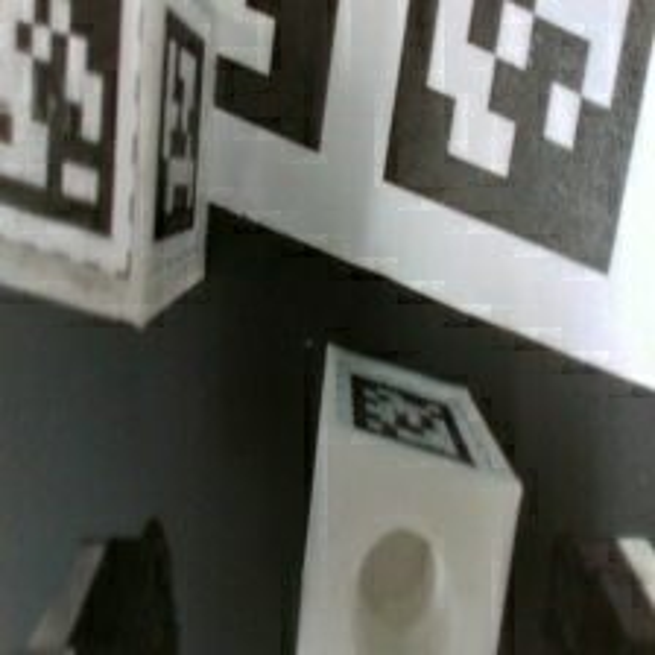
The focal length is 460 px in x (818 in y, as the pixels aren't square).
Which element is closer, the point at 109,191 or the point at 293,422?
the point at 109,191

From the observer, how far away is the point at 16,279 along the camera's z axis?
68 millimetres

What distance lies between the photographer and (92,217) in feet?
0.22

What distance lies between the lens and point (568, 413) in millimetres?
99

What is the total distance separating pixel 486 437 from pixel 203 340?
5.8 centimetres

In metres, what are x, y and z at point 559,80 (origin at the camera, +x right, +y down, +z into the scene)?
(0.045, -0.027, 0.092)

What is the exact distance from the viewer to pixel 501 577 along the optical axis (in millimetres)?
72

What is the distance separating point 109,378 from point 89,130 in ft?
0.14

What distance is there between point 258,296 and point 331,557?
1.51 inches

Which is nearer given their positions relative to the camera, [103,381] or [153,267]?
[153,267]

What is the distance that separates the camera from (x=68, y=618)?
0.218ft

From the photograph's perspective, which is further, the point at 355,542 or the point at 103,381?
the point at 103,381

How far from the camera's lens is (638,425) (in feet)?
0.33

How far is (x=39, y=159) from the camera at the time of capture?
0.07 m

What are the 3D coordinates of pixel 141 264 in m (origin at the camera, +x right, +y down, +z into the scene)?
(-0.028, -0.005, 0.067)

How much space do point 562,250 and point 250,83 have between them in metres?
0.07

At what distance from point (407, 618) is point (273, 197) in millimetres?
52

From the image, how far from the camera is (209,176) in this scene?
0.310 feet

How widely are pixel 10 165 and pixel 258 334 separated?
0.152ft

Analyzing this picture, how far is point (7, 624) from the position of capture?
0.11 meters

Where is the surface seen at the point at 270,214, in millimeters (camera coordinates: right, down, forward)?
(-13, -13, 95)
